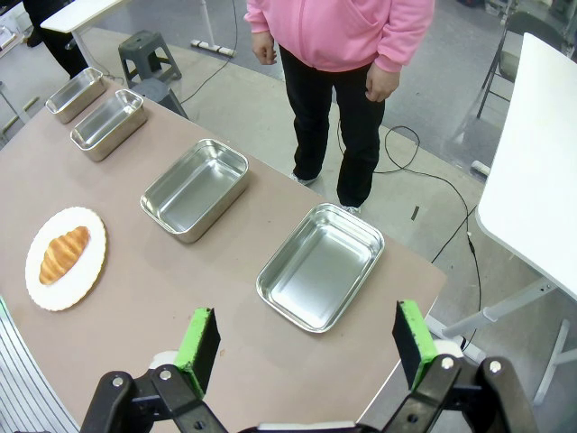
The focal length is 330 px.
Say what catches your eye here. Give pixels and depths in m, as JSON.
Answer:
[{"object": "tray", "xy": [320, 266], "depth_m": 0.521}, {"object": "bread", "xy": [63, 253], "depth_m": 0.515}]

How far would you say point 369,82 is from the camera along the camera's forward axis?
2.662ft

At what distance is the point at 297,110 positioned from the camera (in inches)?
47.81

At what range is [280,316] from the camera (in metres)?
0.483

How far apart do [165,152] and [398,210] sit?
1.246m

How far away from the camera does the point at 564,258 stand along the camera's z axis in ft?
1.633

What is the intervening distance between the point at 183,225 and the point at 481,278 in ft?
4.666

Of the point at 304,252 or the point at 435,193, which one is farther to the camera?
the point at 435,193

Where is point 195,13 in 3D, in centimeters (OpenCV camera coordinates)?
(-99.1, -221.9, 283.1)

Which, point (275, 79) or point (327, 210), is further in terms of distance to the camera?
point (275, 79)

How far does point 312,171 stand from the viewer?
155.8cm

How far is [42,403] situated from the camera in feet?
1.282

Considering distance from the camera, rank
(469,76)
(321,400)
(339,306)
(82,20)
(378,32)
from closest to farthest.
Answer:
1. (321,400)
2. (339,306)
3. (378,32)
4. (82,20)
5. (469,76)

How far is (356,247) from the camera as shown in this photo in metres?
0.528

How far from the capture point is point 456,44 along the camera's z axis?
7.876ft

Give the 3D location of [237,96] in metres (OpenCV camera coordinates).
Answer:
(-0.354, -0.869, 2.103)

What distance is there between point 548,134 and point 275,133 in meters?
1.508

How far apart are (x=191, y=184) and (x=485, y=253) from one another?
146.8cm
